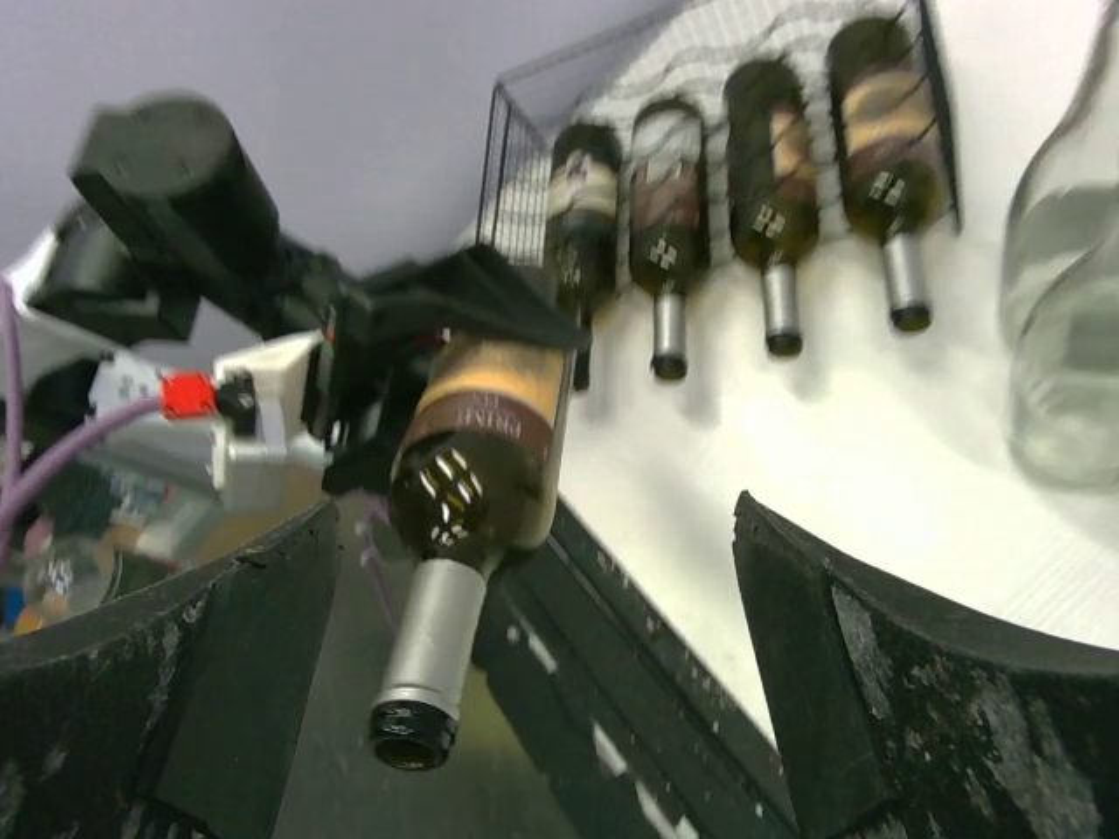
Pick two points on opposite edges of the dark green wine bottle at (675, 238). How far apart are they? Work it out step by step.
Actual size ≈ 6.8 cm
Edges: (630, 238), (708, 238)
Apparent size = 708 - 630 = 78 px
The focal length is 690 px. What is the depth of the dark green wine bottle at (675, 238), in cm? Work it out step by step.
Depth = focal length × actual size / apparent size = 690 × 6.8 / 78 = 60.2 cm
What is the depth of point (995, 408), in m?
0.489
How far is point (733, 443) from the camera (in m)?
0.575
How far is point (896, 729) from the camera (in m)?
0.079
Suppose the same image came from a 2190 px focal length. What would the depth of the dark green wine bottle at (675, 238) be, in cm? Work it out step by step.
Depth = focal length × actual size / apparent size = 2190 × 6.8 / 78 = 190.9 cm
